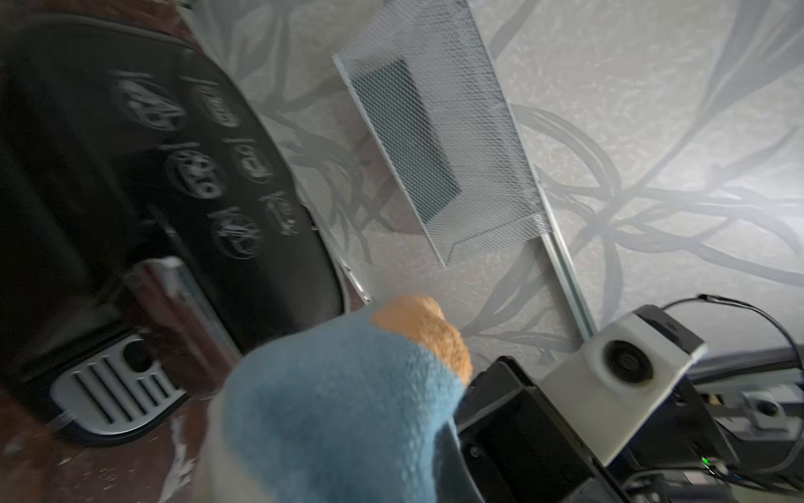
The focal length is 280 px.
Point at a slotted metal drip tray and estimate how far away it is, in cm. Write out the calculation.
Location: (113, 397)
Edges: (88, 358), (143, 425)
Apparent size = √((143 - 88)² + (425 - 358)²) = 87 px
Actual size ≈ 6.9 cm
Distance = focal length · actual size / apparent size = 280 · 6.9 / 87 = 22.2 cm
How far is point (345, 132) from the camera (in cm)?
55.1
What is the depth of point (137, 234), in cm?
11.4
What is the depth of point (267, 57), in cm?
53.1
